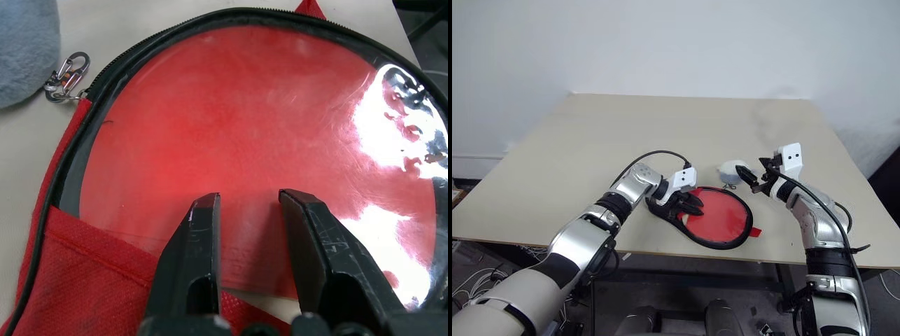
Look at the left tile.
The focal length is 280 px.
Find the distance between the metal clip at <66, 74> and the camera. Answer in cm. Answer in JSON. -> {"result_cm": 14.1}
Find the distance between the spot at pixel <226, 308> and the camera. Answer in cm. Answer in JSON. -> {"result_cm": 8.5}
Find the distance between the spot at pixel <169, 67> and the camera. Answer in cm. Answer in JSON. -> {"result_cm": 13.6}
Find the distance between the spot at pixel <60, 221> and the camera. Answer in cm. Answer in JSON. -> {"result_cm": 9.6}
